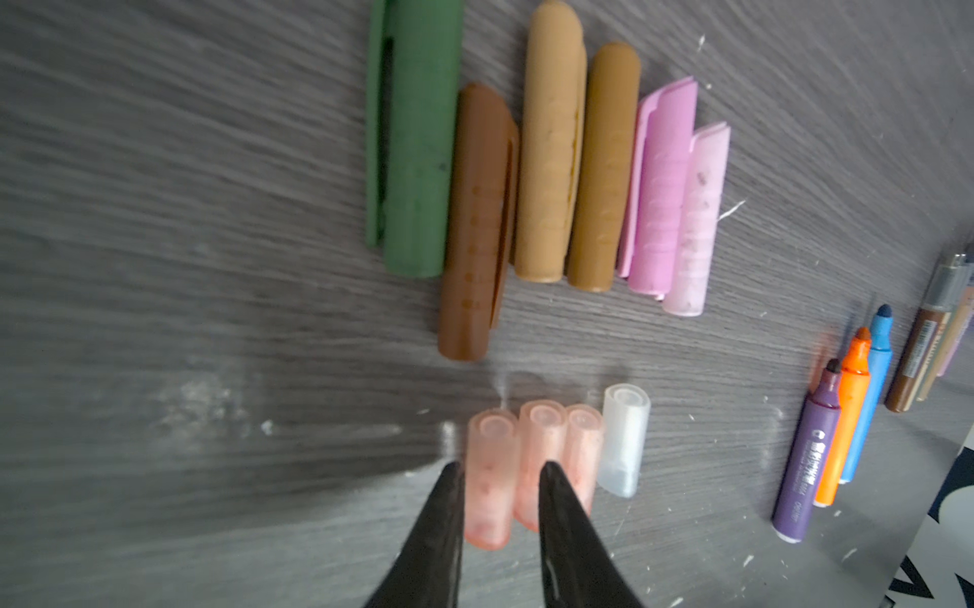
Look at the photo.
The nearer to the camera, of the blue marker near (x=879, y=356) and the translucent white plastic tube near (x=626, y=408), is the translucent white plastic tube.
